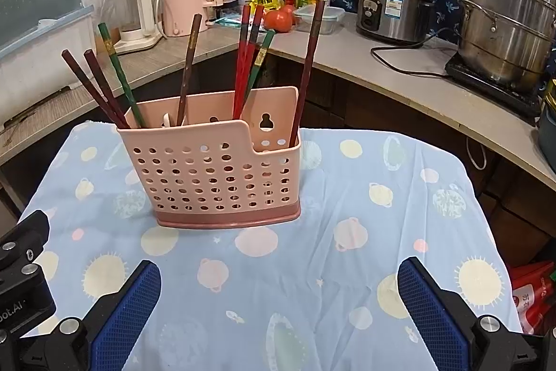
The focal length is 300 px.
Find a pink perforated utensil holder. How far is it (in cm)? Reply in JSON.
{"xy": [213, 172], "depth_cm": 29.6}
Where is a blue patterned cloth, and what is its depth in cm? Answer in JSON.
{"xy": [279, 358], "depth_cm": 23.8}
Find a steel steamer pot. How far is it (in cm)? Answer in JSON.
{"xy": [500, 28], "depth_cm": 45.8}
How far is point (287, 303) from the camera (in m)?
0.280
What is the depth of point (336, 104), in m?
0.849
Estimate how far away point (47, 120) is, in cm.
46.0
